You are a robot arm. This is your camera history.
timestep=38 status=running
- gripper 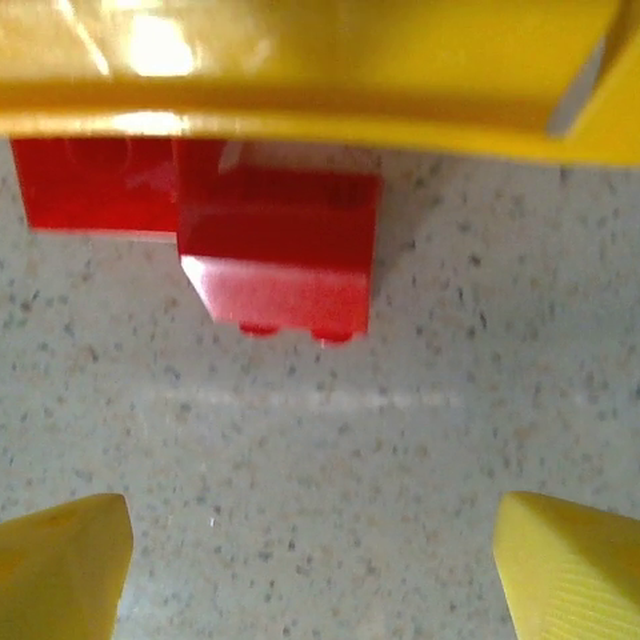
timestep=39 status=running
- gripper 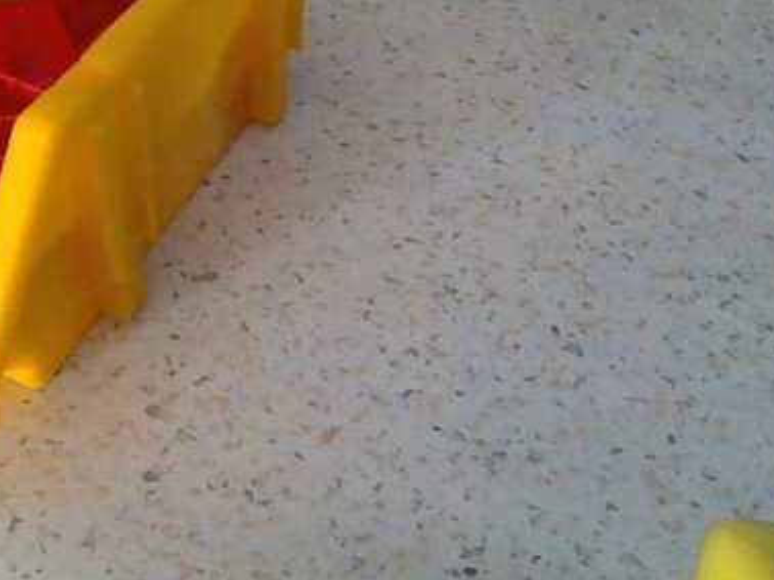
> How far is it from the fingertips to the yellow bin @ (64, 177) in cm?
Approximately 9.4 cm
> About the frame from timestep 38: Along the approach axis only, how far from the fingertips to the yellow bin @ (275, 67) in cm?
Approximately 0.6 cm
